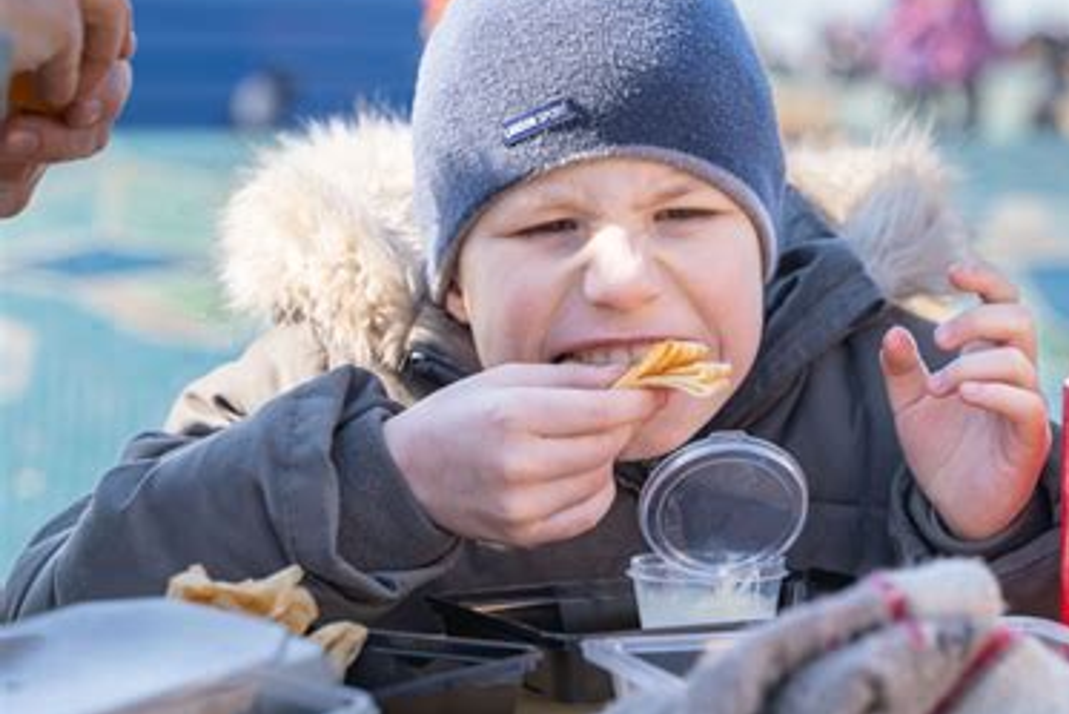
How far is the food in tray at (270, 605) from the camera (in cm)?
124.7
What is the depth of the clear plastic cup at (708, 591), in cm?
136.8
